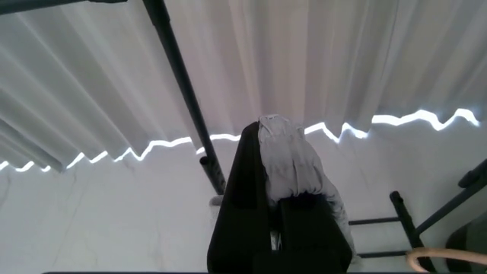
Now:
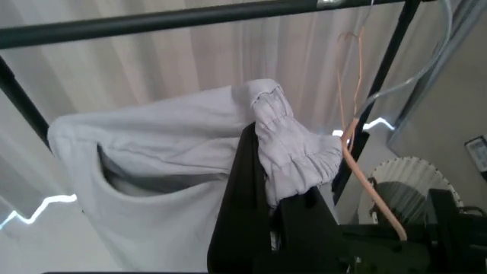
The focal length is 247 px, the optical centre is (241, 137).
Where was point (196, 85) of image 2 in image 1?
[304, 45]
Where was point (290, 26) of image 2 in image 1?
out of view
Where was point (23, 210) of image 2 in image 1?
[135, 148]
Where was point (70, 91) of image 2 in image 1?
[181, 44]
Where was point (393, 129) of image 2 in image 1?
out of view
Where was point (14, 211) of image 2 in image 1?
[129, 148]
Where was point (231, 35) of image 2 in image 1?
out of view
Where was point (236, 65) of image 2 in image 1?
[355, 22]
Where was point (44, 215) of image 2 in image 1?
[150, 154]
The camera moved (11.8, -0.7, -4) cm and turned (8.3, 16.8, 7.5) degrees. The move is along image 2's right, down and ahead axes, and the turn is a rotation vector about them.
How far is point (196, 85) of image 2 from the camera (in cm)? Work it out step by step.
In image 1: (304, 45)
Lens distortion: small
Without the rotation = (304, 45) rotated by (-8.3, -16.8, -7.5) degrees = (220, 83)
Parallax in x = 220 − 196 = 24 px
Pixels from centre = 220 − 241 = -21 px
Depth = (focal length × move right − pixels from centre × move ahead) / parallax = (247 × 11.8 − (-21) × (-4)) / 24 = (2914.6 − 84) / 24 = 2830.6 / 24 = 117.9 cm
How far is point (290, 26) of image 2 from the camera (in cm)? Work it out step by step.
In image 1: out of view, so can't triangulate
Depth ≈ 109.0 cm
